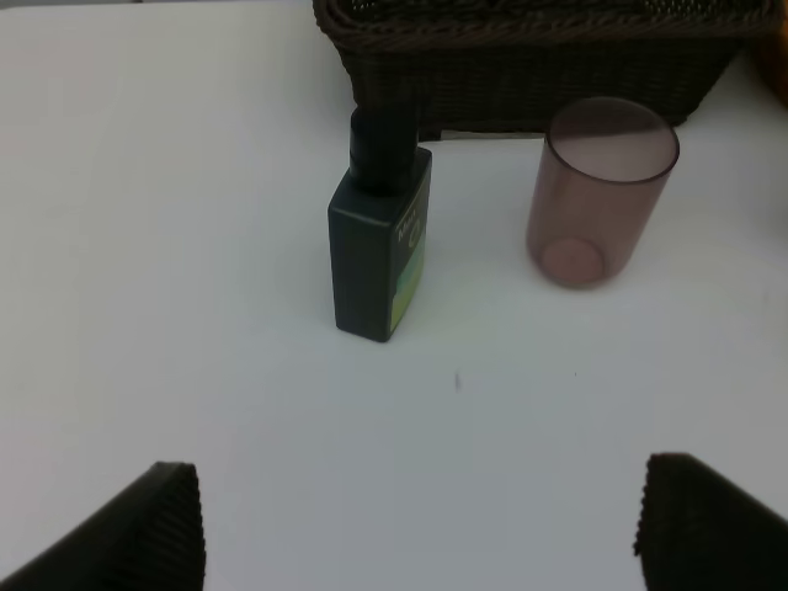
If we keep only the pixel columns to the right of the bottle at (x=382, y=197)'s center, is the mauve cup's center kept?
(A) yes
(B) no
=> A
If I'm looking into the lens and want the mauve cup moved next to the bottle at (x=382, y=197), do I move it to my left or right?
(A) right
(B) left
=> A
